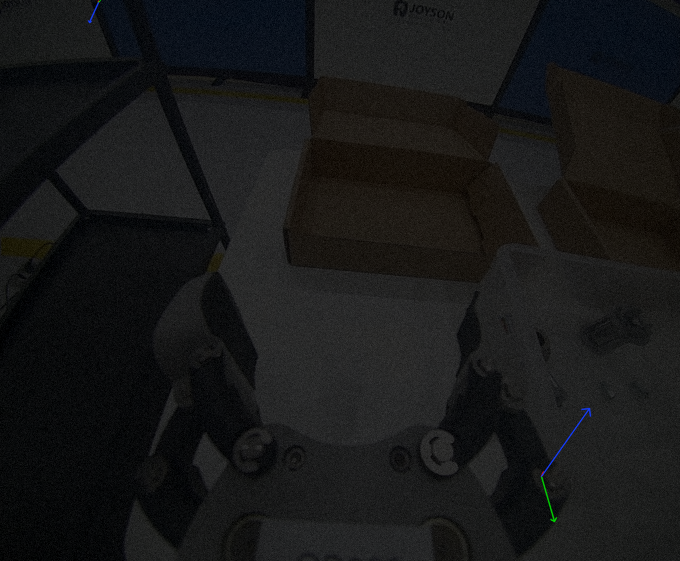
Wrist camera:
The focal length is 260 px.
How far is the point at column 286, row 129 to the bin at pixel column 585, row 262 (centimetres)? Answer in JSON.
{"answer_cm": 166.0}
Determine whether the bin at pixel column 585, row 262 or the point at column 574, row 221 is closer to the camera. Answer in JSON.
{"answer": "bin at pixel column 585, row 262"}
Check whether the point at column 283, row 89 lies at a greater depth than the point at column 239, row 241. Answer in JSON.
{"answer": true}
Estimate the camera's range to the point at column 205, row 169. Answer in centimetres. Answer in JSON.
{"answer_cm": 128.7}
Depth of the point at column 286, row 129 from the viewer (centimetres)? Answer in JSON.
{"answer_cm": 153.4}
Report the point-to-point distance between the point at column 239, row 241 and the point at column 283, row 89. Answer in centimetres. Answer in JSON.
{"answer_cm": 198.1}
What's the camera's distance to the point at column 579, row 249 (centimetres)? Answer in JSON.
{"answer_cm": 36.2}
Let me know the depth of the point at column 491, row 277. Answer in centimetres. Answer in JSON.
{"answer_cm": 29.0}
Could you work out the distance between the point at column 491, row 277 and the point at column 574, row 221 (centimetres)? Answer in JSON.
{"answer_cm": 22.6}
